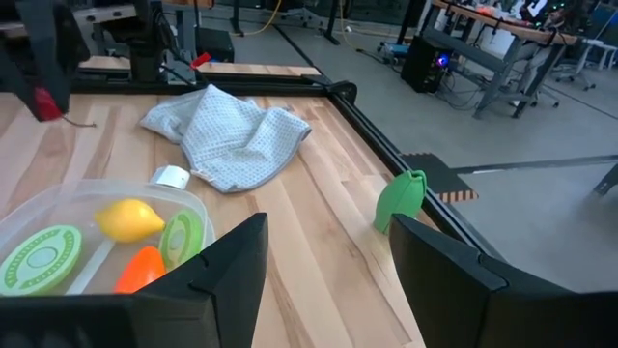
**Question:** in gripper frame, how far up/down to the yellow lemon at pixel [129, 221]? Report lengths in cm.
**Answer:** down 9.3

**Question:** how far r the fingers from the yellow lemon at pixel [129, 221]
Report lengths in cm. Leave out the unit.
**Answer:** 26.3

